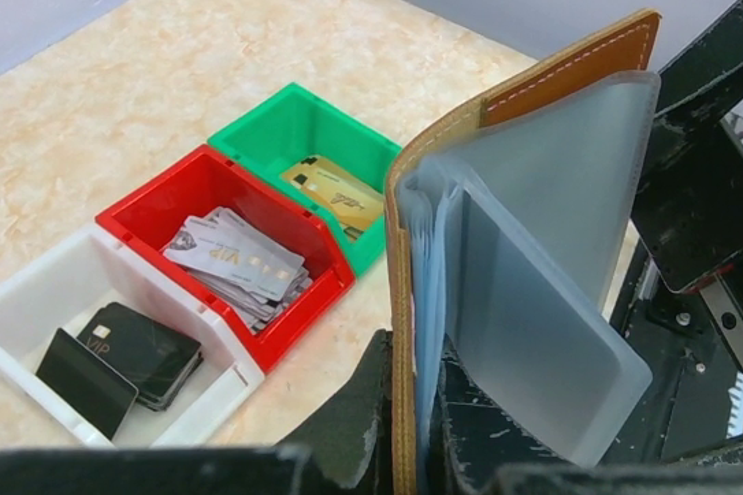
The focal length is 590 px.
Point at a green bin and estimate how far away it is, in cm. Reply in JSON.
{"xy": [294, 127], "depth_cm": 61.4}
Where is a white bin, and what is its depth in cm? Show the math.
Location: (92, 271)
Opposite edges: (22, 269), (212, 432)
Size in pixels = sqrt((212 - 22)^2 + (432 - 269)^2) = 250 px
Real size ≈ 18.5 cm
Depth = focal length * real size / size in pixels = 590 * 18.5 / 250 = 43.7 cm
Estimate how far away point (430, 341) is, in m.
0.099
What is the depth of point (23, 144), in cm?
59.7
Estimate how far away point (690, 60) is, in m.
0.177
